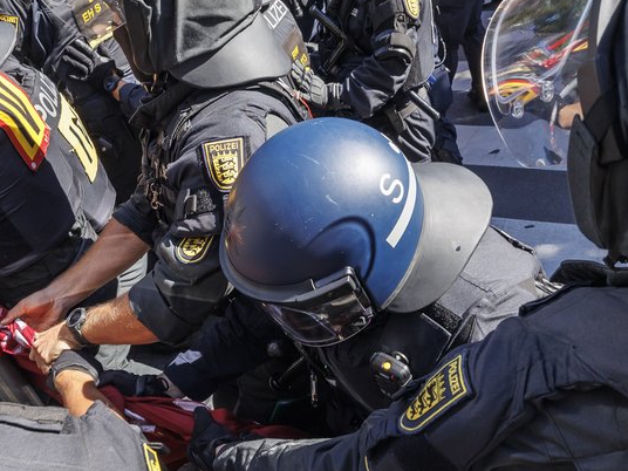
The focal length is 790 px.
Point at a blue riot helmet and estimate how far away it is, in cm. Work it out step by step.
Location: (347, 230)
Edge pixels: (226, 239), (487, 216)
Span in the image = √((487 − 226)² + (239 − 216)²) = 262 px
True span ≈ 32.0 cm
Depth = focal length × true span ÷ span in the image = 790 × 32.0 ÷ 262 = 96.5 cm
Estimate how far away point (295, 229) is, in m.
0.939
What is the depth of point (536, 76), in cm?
103.7
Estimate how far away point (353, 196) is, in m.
0.934
